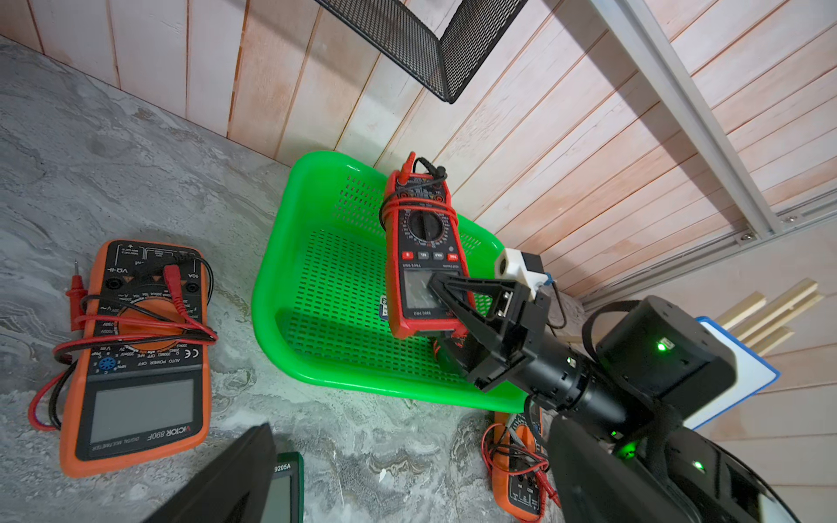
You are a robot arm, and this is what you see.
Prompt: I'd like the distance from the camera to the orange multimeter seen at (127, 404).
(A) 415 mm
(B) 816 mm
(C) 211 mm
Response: C

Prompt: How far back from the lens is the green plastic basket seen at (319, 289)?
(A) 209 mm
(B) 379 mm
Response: B

